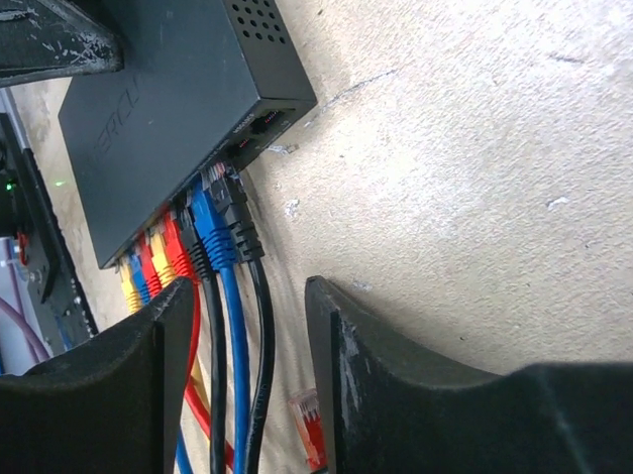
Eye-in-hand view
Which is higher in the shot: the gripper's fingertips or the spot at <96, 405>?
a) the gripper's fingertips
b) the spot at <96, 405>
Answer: a) the gripper's fingertips
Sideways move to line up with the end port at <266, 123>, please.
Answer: right: 0.5 cm
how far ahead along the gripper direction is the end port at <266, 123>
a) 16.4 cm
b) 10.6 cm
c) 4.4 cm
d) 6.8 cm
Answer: c) 4.4 cm
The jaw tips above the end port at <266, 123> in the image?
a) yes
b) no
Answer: b) no
